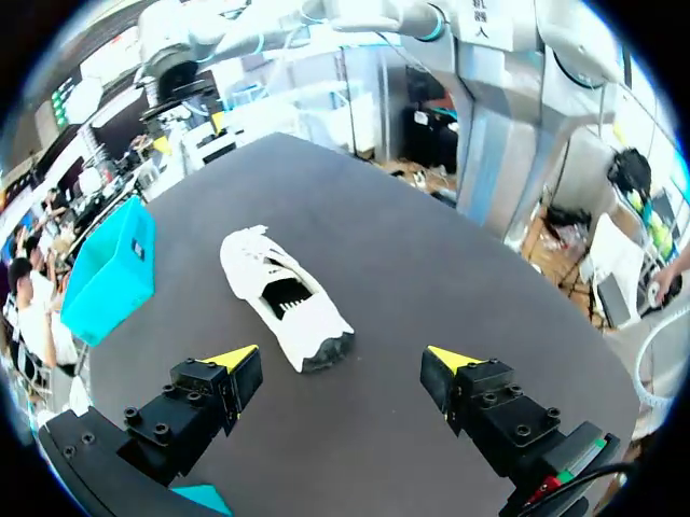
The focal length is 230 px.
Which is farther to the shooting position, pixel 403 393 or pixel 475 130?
pixel 475 130

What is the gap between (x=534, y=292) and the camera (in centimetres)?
29.7

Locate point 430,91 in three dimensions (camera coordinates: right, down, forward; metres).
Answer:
(0.808, -1.594, 1.537)

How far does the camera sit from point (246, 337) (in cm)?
31.1

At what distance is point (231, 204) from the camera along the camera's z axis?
560 millimetres

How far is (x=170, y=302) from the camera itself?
0.365 meters

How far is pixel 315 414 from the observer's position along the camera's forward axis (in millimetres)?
236

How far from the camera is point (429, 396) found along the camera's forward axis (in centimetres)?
23.4

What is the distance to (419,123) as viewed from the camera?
1723 millimetres

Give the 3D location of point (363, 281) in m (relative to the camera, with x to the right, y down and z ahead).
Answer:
(0.033, 0.028, 0.357)

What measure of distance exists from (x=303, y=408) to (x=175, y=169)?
8.672 ft

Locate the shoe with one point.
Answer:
(283, 302)

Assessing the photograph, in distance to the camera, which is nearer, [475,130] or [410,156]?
[475,130]

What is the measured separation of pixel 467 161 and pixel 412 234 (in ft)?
1.631

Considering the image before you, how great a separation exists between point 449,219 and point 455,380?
16.70 inches

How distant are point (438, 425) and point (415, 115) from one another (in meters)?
2.224

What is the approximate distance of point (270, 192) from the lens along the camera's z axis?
56.5 cm

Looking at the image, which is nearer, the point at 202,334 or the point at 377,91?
the point at 202,334
